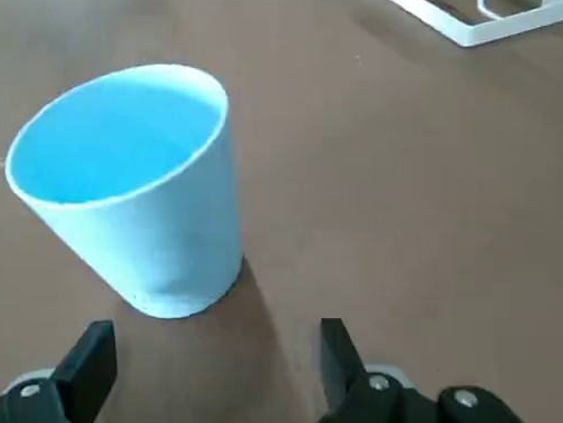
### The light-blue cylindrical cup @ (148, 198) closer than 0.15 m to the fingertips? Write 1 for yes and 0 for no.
1

